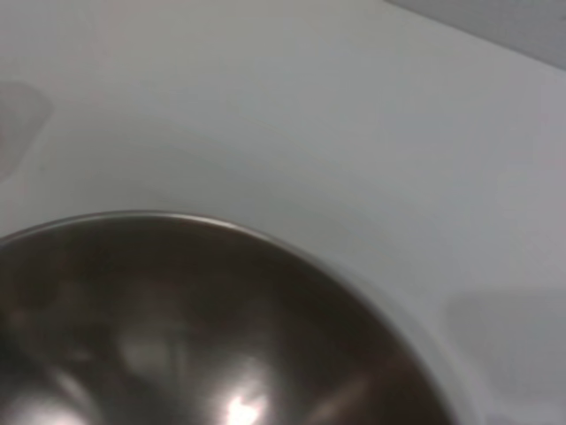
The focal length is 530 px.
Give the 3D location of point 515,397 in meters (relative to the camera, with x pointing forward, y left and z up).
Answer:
(0.248, -0.104, -0.084)

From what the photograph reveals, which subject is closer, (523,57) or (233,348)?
(233,348)

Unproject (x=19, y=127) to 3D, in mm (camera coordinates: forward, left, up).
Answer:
(310, 154, 49)

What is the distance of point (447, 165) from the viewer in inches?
12.08

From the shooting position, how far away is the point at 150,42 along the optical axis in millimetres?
343

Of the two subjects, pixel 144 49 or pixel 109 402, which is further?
pixel 144 49

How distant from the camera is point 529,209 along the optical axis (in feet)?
0.97

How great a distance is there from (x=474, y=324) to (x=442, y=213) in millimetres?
62

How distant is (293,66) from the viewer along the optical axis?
1.109 feet

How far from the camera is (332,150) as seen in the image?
1.014 feet

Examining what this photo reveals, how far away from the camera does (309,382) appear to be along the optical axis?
9.64 inches

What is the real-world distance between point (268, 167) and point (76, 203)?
105mm

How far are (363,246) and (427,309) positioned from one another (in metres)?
0.04

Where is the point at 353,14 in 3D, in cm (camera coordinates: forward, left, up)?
(36.0, -4.3, 13.3)

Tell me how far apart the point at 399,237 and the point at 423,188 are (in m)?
0.04

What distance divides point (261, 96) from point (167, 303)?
14.1cm

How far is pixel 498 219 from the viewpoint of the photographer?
0.29 m

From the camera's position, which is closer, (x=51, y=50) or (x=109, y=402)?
(x=109, y=402)

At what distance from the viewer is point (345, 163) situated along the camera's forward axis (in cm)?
30.6

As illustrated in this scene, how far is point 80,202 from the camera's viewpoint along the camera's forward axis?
0.29 metres

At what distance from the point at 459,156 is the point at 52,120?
0.774 feet
